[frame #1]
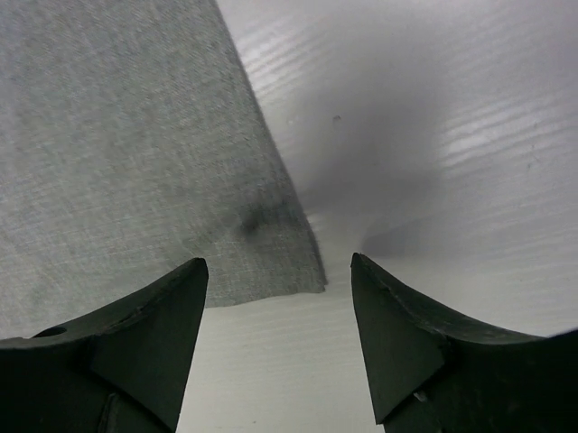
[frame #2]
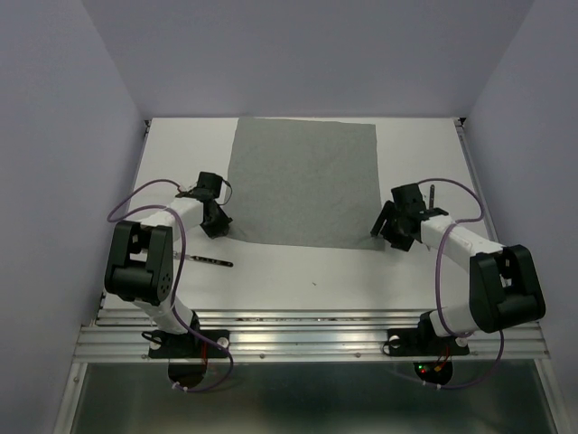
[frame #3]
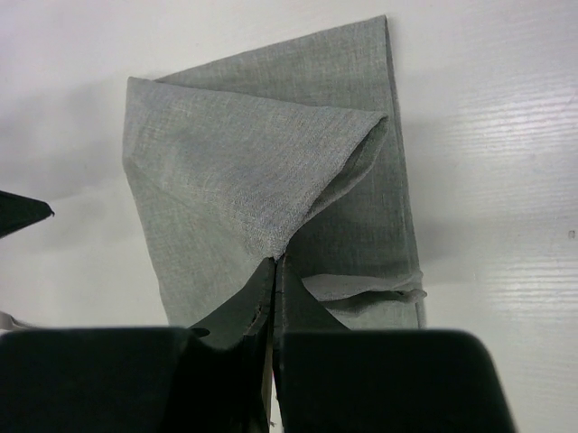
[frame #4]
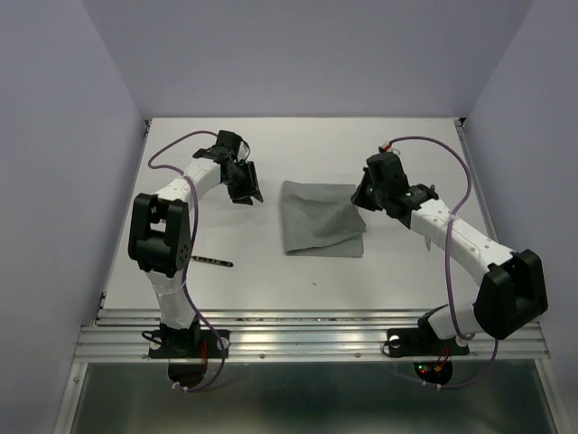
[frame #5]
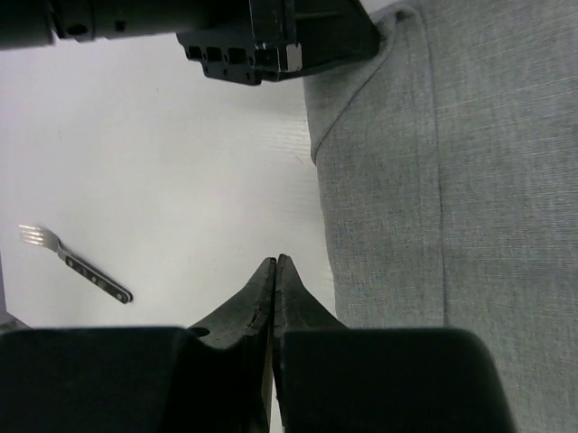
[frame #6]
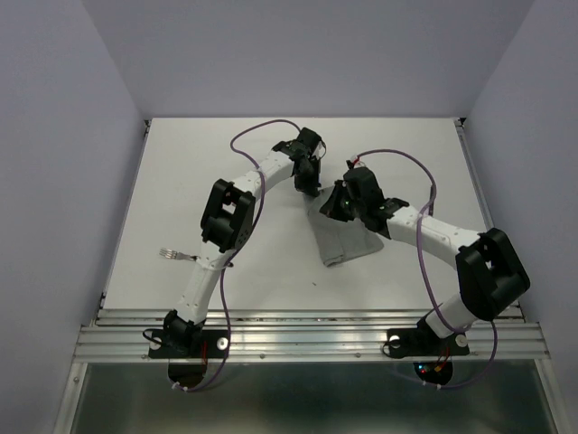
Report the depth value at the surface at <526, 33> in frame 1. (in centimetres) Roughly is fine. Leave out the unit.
11
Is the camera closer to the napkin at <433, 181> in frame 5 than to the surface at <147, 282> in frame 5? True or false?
true
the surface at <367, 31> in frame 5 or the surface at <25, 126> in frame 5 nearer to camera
surface at <367, 31> in frame 5
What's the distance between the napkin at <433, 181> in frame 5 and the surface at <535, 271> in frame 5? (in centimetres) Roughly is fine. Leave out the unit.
7
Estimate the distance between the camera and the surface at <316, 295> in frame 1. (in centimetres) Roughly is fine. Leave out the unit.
17
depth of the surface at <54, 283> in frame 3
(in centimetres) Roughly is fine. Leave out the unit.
42
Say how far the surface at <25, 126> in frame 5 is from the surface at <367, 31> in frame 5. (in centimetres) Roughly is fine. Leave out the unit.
46
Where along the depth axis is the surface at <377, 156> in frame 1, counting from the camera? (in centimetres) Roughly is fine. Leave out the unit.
14
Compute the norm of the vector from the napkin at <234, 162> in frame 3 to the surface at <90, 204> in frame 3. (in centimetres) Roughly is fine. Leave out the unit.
23
